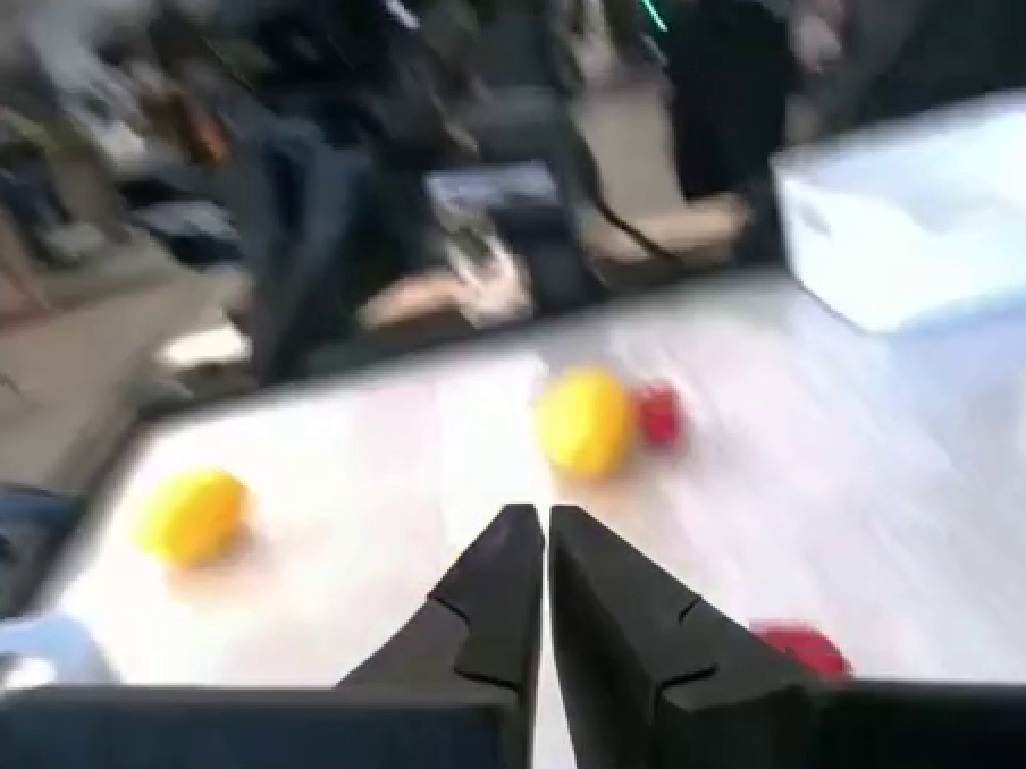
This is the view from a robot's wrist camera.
Q: For my lab report, what is the width of the yellow fruit @ (584,407), in meters?
A: The width across the yellow fruit @ (584,407) works out to 0.051 meters.
Q: The yellow fruit @ (584,407) is how far from the white basket @ (972,200), in meters?
A: Between the white basket @ (972,200) and the yellow fruit @ (584,407), the distance is 0.370 meters.
Q: Range to the yellow fruit @ (584,407), in meters?
A: Seen from the camera, the yellow fruit @ (584,407) lies at a depth of 0.389 meters.
